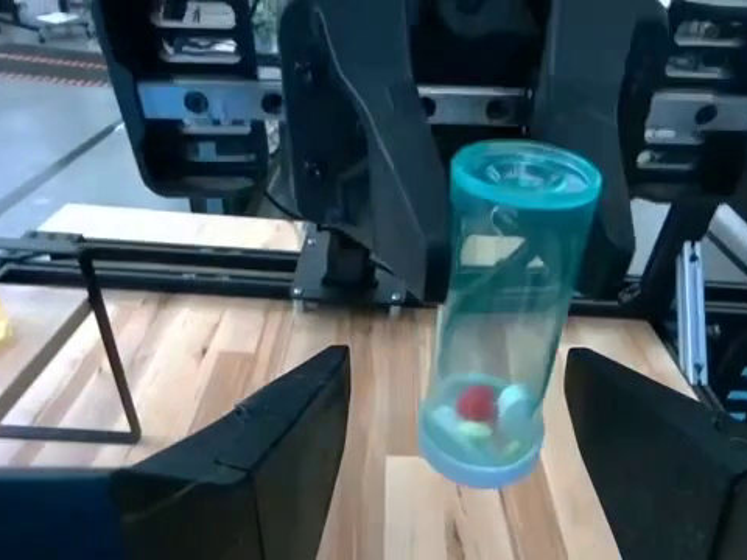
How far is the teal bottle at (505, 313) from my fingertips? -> 2.8 cm from the fingertips.
